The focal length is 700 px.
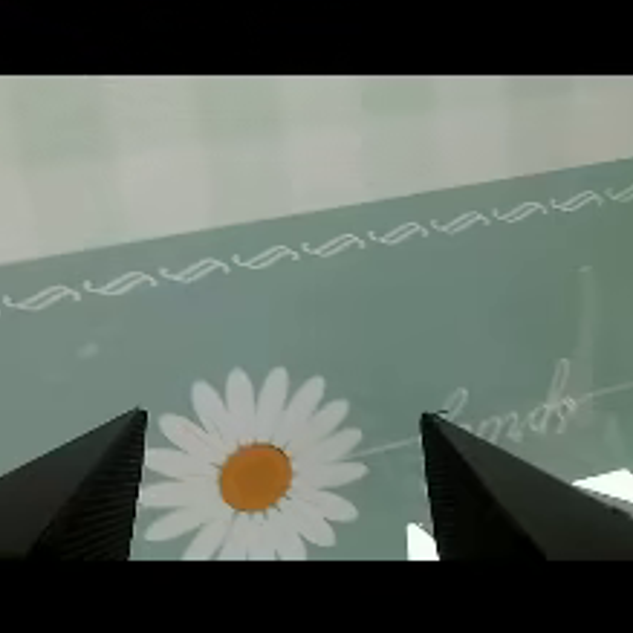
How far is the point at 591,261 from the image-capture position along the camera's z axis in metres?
0.394

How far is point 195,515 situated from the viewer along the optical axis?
13.49 inches

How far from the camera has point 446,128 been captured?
353 mm

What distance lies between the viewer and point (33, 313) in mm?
305

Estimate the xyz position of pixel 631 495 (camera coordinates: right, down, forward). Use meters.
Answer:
(0.193, 0.110, 0.429)

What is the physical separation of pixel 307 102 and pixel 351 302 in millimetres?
99

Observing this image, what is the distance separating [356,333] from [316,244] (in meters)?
0.051

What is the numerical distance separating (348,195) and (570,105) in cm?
13.2

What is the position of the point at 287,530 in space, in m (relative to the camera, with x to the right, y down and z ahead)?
(-0.015, 0.112, 0.361)

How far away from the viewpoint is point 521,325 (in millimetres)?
386

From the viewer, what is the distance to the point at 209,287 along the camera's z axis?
32.9 centimetres

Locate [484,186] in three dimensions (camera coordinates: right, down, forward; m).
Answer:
(0.087, -0.068, 0.366)

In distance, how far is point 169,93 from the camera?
0.309 m

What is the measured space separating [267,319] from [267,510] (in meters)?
0.100

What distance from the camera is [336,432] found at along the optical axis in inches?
14.24

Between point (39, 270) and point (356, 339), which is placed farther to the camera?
point (356, 339)

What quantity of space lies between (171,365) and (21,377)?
67mm

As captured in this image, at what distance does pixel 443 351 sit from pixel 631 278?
0.123 meters

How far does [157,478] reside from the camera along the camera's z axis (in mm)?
334
